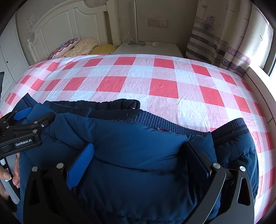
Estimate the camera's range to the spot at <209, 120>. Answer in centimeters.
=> 16.0 cm
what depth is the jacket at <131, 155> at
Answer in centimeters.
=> 9.6 cm
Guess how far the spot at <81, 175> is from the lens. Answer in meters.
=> 0.073 m
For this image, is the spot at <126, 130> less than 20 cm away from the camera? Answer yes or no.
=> yes
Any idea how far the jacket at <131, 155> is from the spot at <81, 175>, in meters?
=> 0.052 m
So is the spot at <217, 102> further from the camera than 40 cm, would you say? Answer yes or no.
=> no
